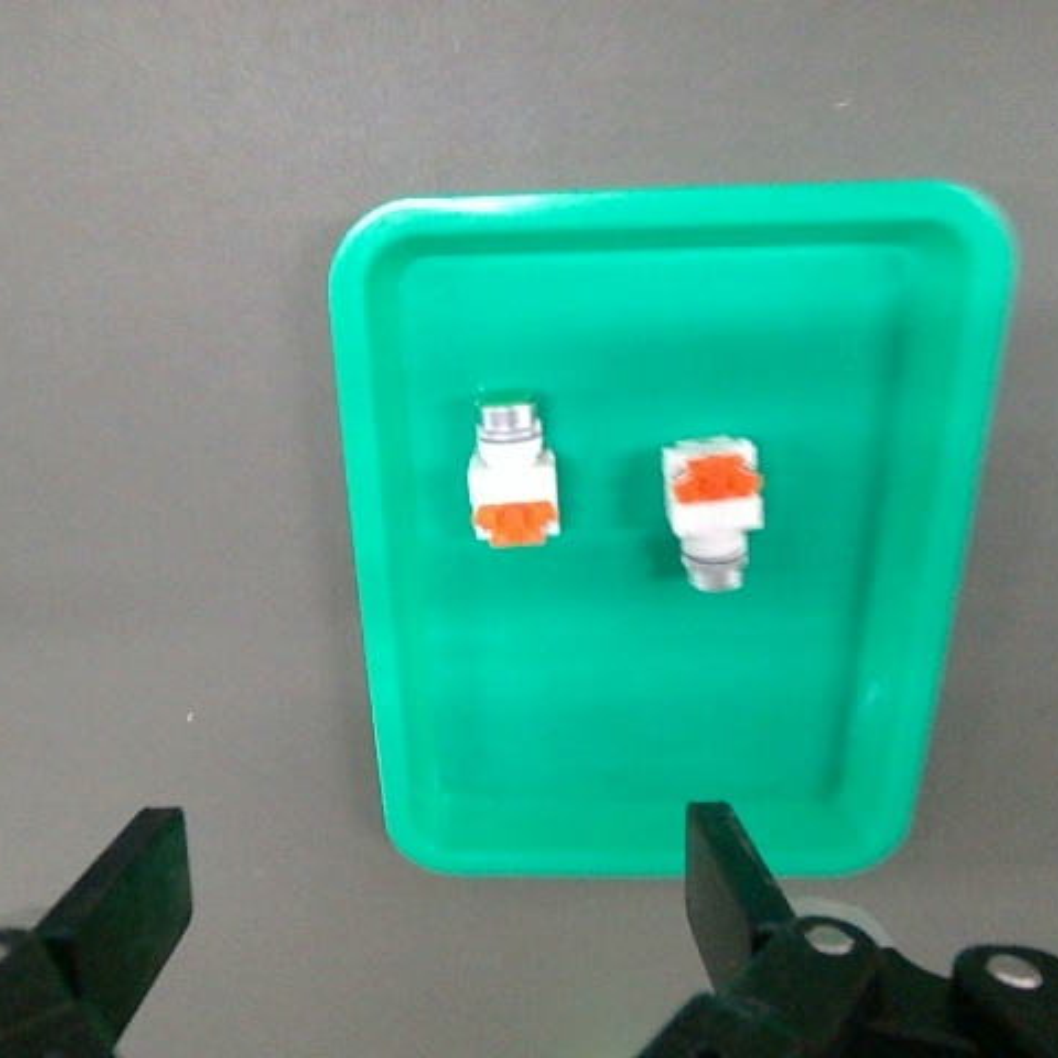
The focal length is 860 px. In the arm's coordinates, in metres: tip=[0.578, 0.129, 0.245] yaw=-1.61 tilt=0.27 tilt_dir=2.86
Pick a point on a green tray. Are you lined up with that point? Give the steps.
Green tray: at (929, 265)
Where the gripper would land: (502, 508)
Error right in the image ≈ 0.173 m
Error up in the image ≈ 0.097 m
Image right, in the arm's axes = (cos(yaw), sin(yaw)) = (cos(-1.61), sin(-1.61)) = (-0.039, -0.999)
Image up, in the arm's axes = (-sin(yaw), cos(yaw)) = (0.999, -0.039)
Move = error right * image right + error up * image up = 0.173 * (-0.039, -0.999) + 0.097 * (0.999, -0.039) = (0.090, -0.177) m
Goal = tip + move = (0.578, 0.129) + (0.090, -0.177) = (0.668, -0.048) m
Length of the move = sqrt(0.090^2 + (-0.177)^2) = 0.199 m
Lined up (within 0.02 m)? 0.199 >= 0.02, so no
